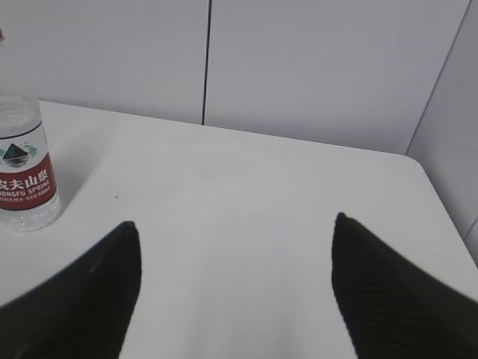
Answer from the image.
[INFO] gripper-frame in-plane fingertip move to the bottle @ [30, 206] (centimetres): 20.3 left / 11.8 down
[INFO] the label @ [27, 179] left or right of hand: left
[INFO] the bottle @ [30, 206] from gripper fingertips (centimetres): 32.7
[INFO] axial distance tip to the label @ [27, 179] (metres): 0.223
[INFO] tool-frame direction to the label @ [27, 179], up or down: down
